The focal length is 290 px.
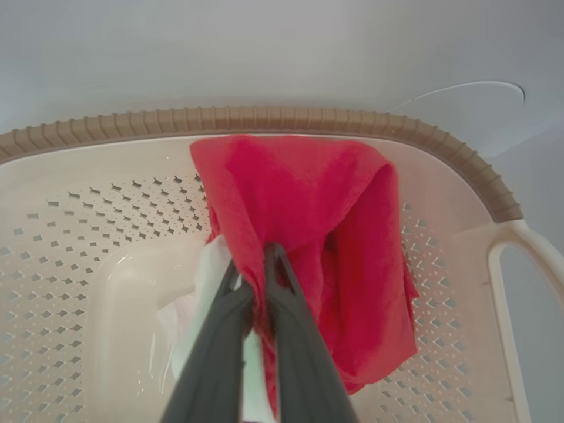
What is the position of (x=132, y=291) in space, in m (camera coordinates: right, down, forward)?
(-0.134, 0.072, 0.248)

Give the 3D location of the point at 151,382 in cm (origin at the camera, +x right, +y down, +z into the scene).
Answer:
(-11.2, 14.8, 23.8)

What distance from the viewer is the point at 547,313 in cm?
32.5

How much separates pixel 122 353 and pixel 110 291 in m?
0.057

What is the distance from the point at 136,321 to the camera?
0.246 m

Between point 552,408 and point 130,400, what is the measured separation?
1.379ft

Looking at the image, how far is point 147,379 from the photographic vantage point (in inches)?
9.41

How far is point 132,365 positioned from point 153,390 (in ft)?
0.093

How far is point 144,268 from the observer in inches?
9.81

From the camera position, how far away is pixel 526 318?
0.320 metres

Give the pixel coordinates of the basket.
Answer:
(235, 117)

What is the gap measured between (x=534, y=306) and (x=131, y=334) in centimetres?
41.6

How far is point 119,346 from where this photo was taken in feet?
0.797

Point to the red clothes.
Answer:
[318,200]

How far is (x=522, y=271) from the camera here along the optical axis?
0.330 m

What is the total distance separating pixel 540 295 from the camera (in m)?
0.328
